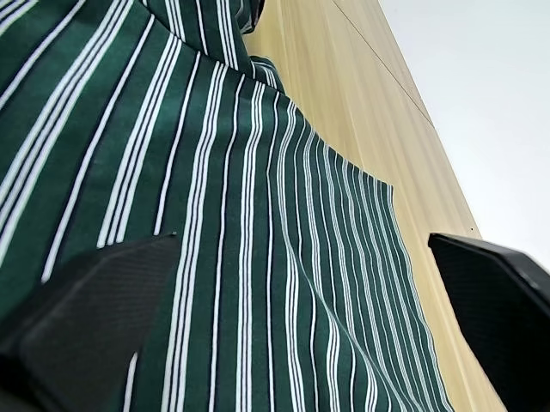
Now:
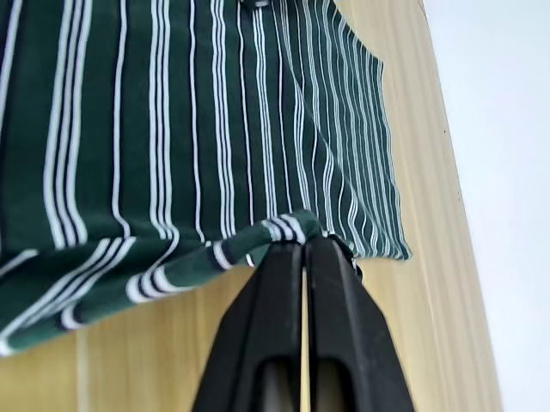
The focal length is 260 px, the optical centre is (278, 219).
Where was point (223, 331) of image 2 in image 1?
on the gripper
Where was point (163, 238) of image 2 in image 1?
out of view
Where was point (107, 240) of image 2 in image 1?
out of view
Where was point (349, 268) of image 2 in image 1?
on the gripper
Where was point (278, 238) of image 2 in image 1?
moved
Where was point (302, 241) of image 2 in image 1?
moved
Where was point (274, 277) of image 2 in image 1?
on the gripper
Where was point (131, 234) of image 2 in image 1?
out of view
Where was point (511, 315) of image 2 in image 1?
out of view
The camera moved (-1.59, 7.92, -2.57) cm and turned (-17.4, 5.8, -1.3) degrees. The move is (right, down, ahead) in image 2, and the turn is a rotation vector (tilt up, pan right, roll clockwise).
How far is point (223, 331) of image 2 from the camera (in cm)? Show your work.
Match in image 1: it moves with the camera, so can't triangulate
Depth by eye ≈ 6.0 cm
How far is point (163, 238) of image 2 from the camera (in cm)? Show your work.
Match in image 1: out of view, so can't triangulate
Depth by eye ≈ 12.9 cm
